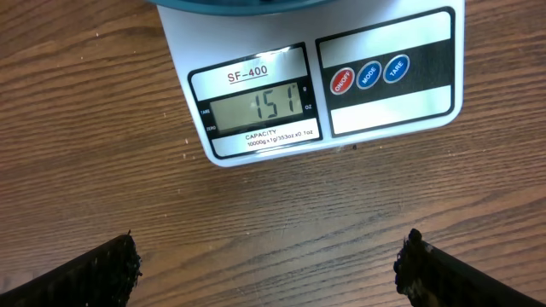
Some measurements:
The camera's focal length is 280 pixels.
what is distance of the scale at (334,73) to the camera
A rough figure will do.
6 inches
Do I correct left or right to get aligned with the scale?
right
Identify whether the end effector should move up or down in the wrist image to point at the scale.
up
